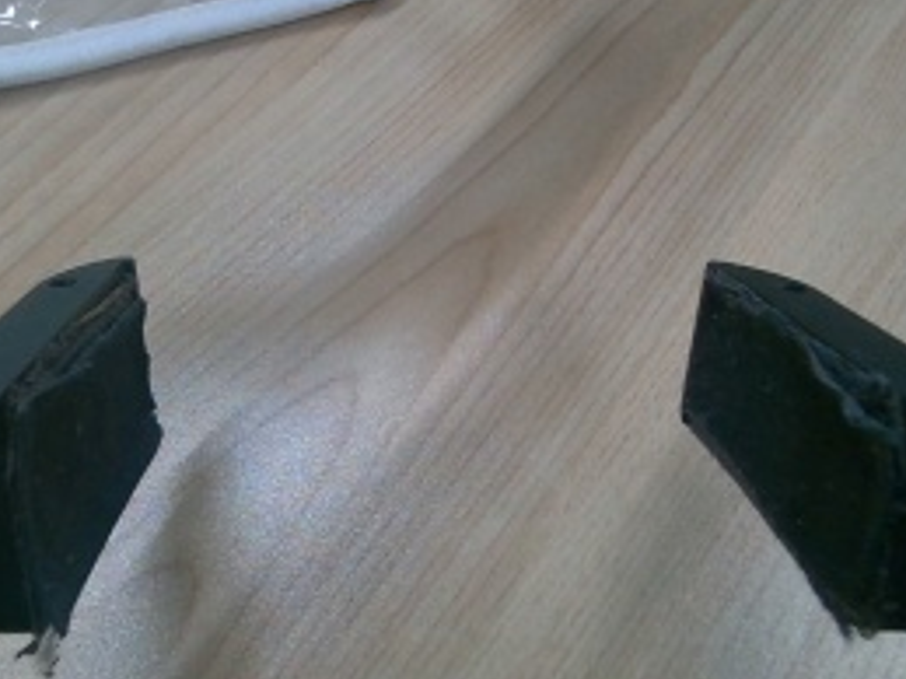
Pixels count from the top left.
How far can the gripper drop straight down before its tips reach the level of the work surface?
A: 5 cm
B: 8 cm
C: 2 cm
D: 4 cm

C

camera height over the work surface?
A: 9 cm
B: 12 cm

B

